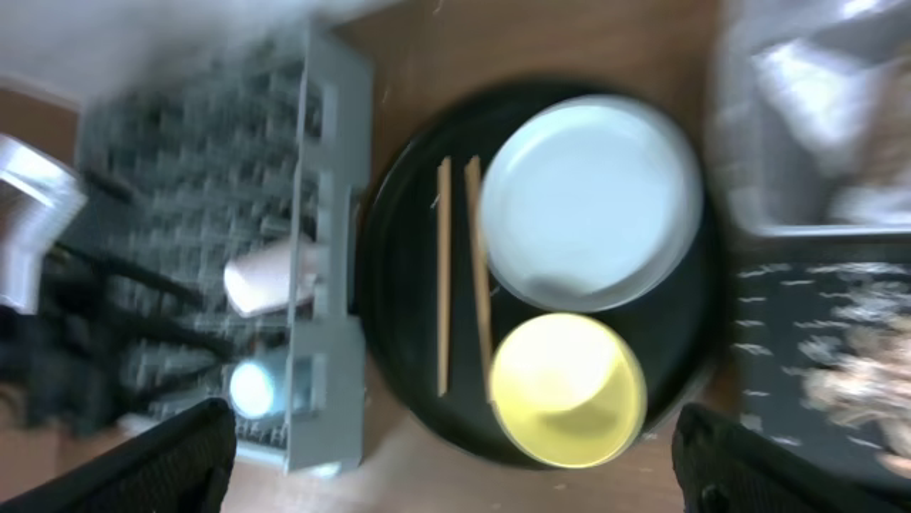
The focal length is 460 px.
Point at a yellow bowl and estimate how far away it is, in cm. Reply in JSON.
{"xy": [567, 382], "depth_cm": 40.8}
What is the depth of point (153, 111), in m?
0.704
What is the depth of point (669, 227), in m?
0.381
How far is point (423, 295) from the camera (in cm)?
49.1
